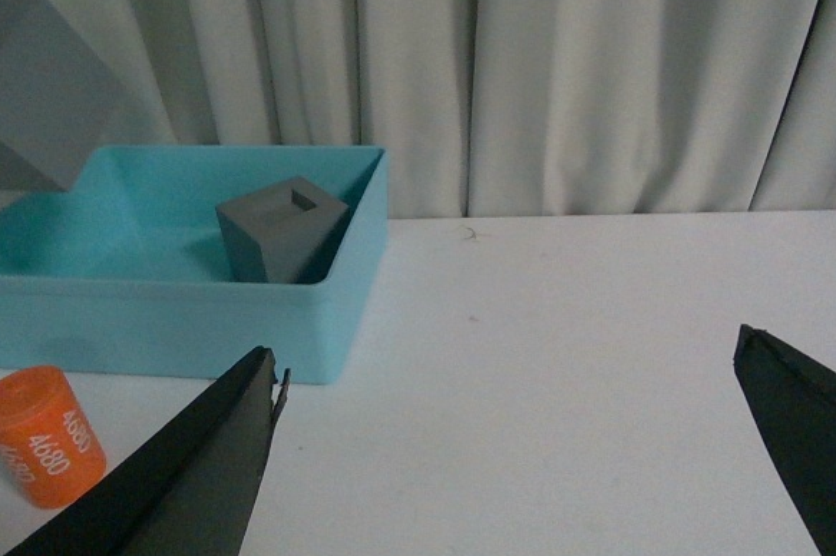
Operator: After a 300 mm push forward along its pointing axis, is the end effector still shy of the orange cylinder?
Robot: no
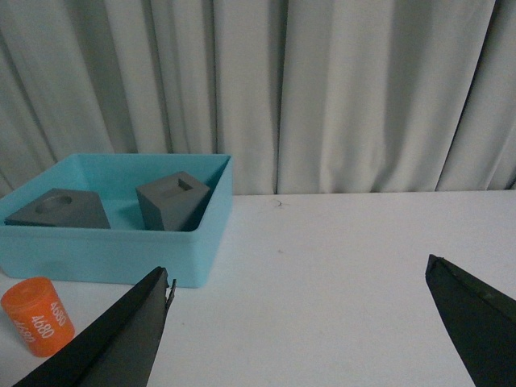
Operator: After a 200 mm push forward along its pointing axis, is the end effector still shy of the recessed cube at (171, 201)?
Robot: yes
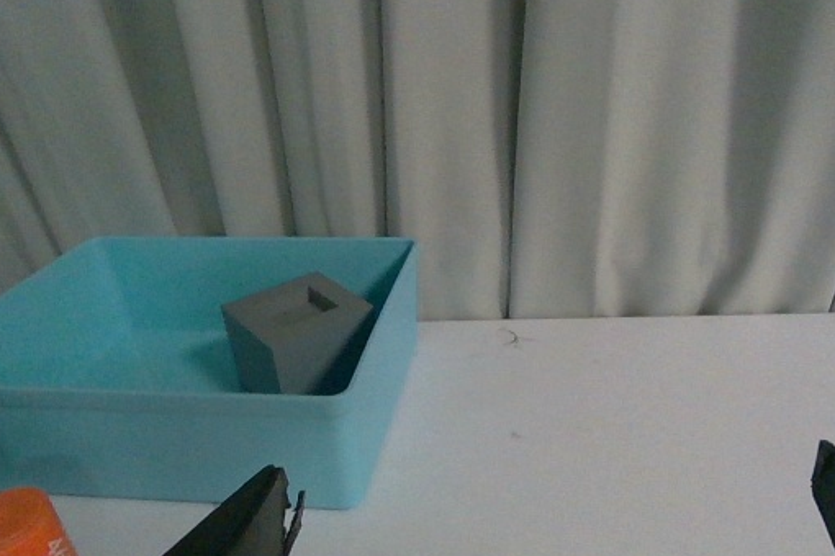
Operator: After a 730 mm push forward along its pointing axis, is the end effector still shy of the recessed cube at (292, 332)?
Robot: no
